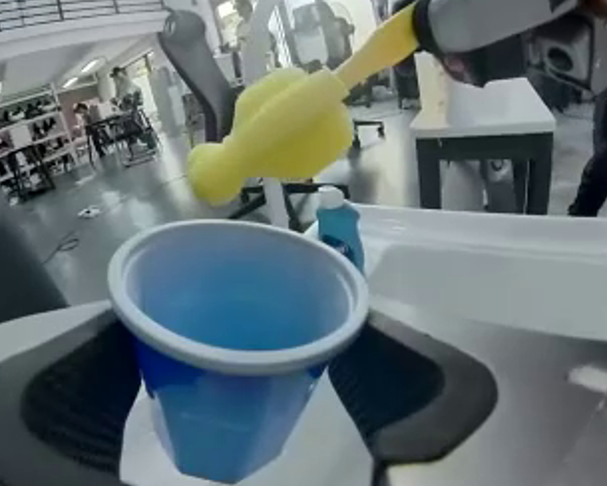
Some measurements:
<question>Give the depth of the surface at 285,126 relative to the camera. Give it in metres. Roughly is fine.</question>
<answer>I'd say 0.08 metres.</answer>
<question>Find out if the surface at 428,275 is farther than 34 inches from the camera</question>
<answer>no</answer>
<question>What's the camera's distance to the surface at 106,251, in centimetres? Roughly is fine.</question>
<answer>163 centimetres.</answer>
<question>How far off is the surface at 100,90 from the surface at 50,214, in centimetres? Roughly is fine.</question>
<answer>About 345 centimetres.</answer>
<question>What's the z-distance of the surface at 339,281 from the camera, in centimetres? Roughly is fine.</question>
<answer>11 centimetres, roughly.</answer>
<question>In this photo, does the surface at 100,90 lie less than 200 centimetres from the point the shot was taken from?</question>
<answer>no</answer>
